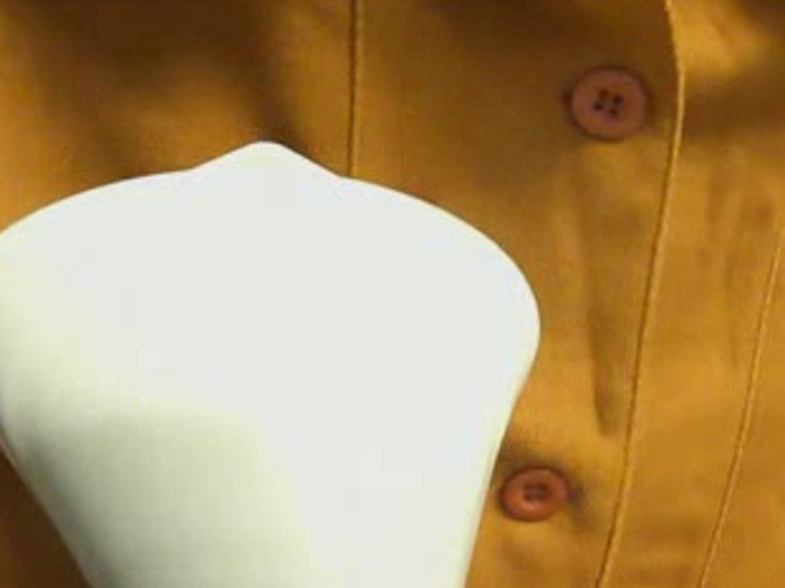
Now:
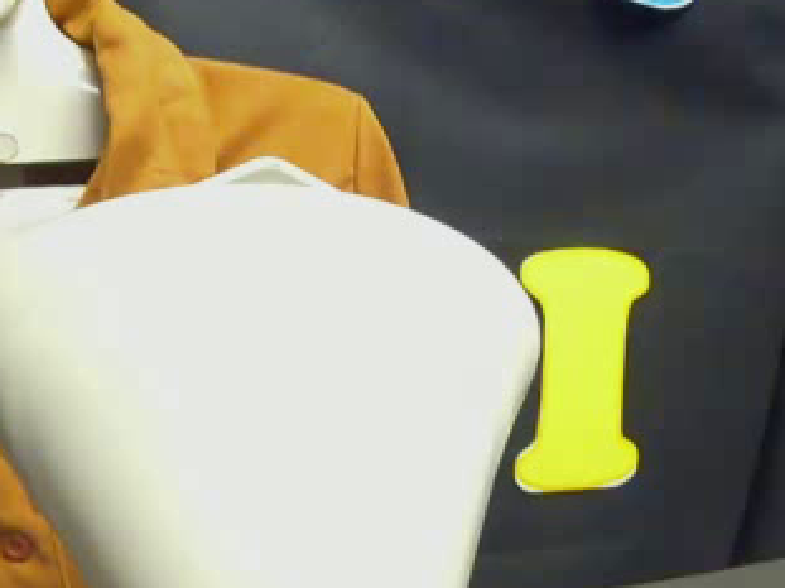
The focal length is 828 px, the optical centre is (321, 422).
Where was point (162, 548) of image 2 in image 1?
moved
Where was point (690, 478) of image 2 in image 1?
out of view
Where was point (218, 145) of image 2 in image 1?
out of view
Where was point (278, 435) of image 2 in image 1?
moved
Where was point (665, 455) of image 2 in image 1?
out of view
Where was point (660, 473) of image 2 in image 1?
out of view
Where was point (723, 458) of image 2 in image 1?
out of view
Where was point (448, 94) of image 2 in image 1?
out of view
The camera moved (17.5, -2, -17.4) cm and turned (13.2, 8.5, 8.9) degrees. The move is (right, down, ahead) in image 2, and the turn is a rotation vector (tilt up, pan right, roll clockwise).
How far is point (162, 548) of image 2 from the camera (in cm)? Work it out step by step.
Same point in image 1: it moved, so can't triangulate
Depth ≈ 10.4 cm
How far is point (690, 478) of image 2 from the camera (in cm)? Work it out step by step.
Same point in image 1: out of view, so can't triangulate
Depth ≈ 107.7 cm
